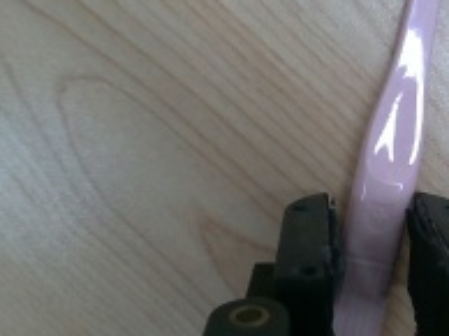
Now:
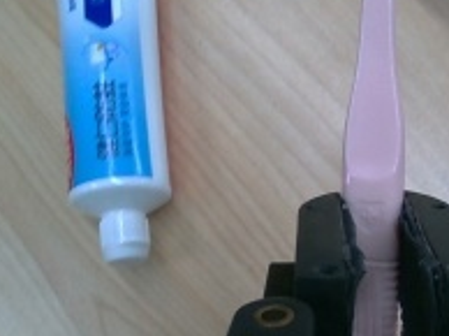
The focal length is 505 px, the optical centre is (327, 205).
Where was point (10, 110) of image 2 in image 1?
out of view
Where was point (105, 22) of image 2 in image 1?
out of view
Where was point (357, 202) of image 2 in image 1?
moved
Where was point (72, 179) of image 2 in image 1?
out of view
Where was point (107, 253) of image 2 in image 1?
out of view
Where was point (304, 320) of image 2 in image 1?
on the gripper
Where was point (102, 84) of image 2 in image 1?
out of view
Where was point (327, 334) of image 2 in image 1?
on the gripper
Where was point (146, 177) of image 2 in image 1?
out of view
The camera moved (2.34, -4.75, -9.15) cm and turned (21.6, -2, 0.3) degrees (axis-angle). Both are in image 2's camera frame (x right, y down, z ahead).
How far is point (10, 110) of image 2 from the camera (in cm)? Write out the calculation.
Match in image 1: out of view, so can't triangulate
Depth by eye ≈ 22.9 cm
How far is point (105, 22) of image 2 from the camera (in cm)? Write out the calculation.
Match in image 1: out of view, so can't triangulate
Depth by eye ≈ 20.0 cm
